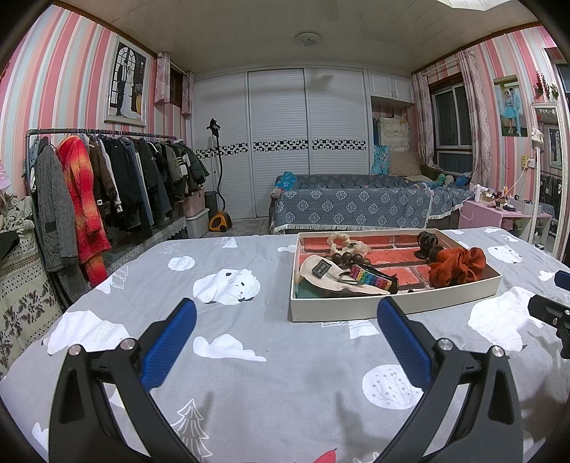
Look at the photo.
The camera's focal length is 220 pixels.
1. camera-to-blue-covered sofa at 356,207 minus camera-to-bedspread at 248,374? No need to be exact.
1.4 metres
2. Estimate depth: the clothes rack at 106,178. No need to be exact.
1.0 metres
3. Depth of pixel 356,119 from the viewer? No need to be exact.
3.2 metres
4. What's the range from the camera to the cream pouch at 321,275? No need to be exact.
0.3 metres
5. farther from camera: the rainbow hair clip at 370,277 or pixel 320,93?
pixel 320,93
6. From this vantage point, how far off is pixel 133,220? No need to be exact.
1.4 metres
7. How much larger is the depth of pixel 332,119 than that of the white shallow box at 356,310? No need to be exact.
3.0 metres
